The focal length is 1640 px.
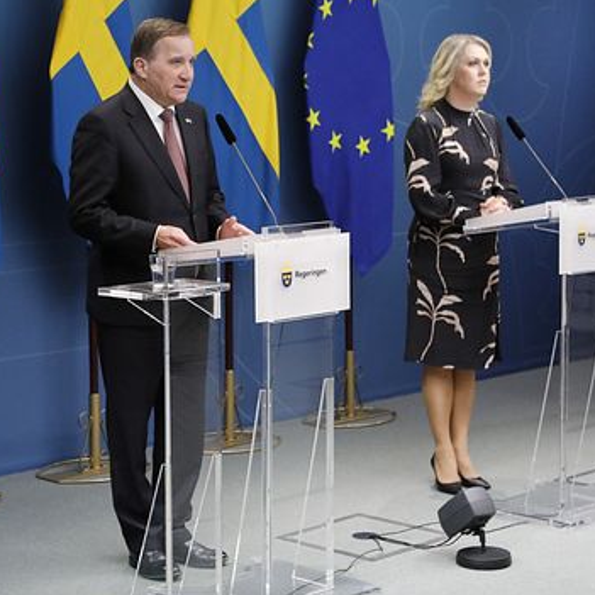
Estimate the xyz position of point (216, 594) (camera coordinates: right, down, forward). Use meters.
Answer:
(-0.23, 0.82, 4.56)

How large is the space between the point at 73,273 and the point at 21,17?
1.05 m

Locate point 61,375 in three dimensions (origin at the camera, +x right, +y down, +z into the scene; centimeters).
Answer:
(-96, 32, 666)

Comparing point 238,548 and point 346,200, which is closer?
point 238,548

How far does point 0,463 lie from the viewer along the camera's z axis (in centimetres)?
647

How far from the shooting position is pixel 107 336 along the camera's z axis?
491 centimetres

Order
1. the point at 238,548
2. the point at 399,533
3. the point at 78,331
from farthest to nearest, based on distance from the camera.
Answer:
the point at 78,331
the point at 399,533
the point at 238,548

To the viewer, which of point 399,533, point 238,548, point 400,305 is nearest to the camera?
point 238,548

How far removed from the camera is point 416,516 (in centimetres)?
578

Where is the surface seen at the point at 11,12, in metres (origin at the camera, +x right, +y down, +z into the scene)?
(-1.12, -1.11, 6.33)

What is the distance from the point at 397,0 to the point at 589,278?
8.68 ft

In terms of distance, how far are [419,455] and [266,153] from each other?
4.66ft

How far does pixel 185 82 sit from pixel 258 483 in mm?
1182

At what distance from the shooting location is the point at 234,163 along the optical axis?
6786 mm

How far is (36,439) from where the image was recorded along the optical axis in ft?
21.6

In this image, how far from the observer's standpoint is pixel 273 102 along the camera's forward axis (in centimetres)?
694

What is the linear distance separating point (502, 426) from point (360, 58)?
1780 mm

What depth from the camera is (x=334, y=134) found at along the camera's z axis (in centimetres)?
732

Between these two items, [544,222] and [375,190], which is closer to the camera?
[544,222]

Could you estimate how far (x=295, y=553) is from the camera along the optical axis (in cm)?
474

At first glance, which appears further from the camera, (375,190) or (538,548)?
(375,190)

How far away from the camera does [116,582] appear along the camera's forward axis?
4.98 metres

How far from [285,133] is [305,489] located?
304 cm
